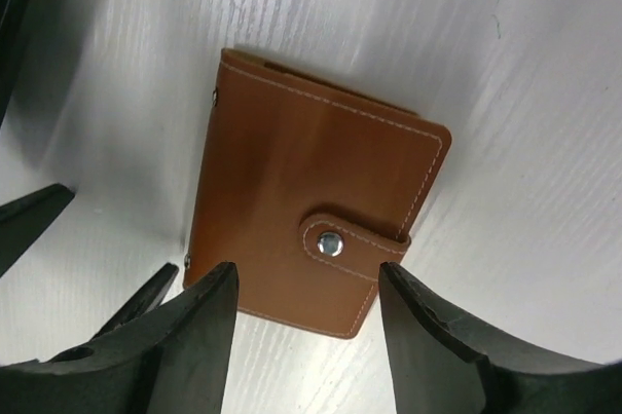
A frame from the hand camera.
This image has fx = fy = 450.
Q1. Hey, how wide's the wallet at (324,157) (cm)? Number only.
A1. 8

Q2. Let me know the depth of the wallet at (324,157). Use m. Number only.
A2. 0.15

